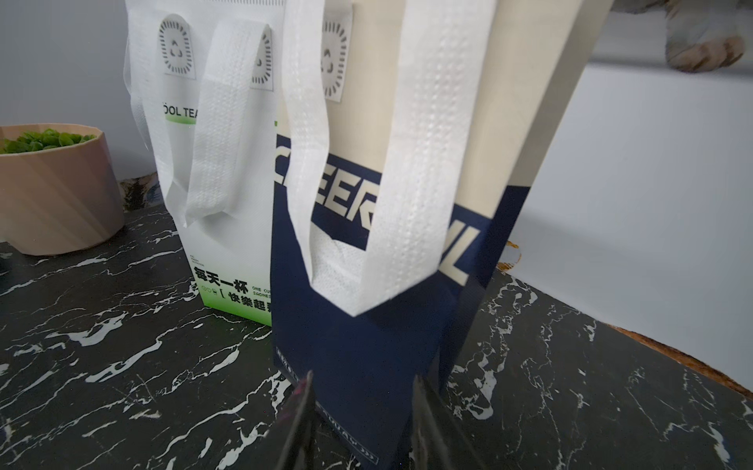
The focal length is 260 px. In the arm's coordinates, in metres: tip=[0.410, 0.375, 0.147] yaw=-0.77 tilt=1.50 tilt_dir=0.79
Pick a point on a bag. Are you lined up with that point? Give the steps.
Bag: pixel (366, 333)
Spot straight below the gripper: below the picture
Error right in the picture ≈ 0.000 m
Error up in the picture ≈ 0.031 m
Picture right, in the arm's axes = (cos(yaw), sin(yaw)) = (cos(-0.77), sin(-0.77)) = (0.718, -0.696)
Picture up, in the arm's axes = (-sin(yaw), cos(yaw)) = (0.696, 0.718)
Move = error right · picture right + error up · picture up = 0.000 · (0.718, -0.696) + 0.031 · (0.696, 0.718) = (0.022, 0.022) m
Target = tip + move = (0.410, 0.375) + (0.022, 0.022) = (0.432, 0.397) m
Distance to move = √(0.022² + 0.022²) = 0.031 m
Lined up (within 0.02 m)? 0.031 ≥ 0.02, so no
